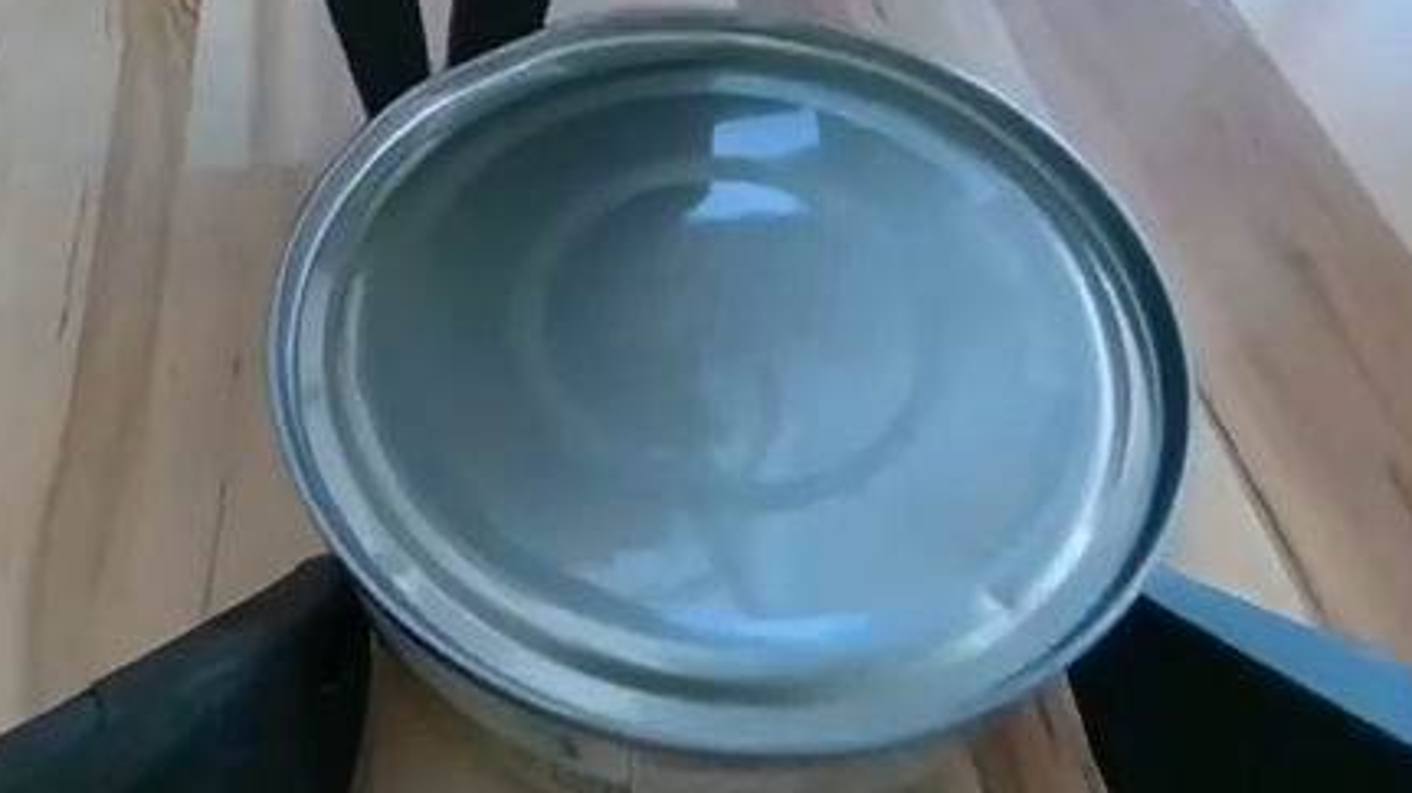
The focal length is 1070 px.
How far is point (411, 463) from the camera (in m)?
0.083
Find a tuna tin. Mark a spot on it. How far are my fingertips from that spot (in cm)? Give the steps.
Where the fingertips would meet: pixel (734, 593), depth ~ 10.9 cm
Tuna tin: pixel (732, 398), depth ~ 8.7 cm
Forward = object depth - fingertip depth = 8.7 - 10.9 = -2.2 cm
Right of the fingertips ~ -0.2 cm
Down from the fingertips ~ -2.0 cm
Straight-line distance = sqrt(forward**2 + right**2 + down**2) = sqrt((-2.2)**2 + (-0.2)**2 + (-2.0)**2) = 3.0 cm
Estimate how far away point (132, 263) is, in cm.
13.6
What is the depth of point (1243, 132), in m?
0.159
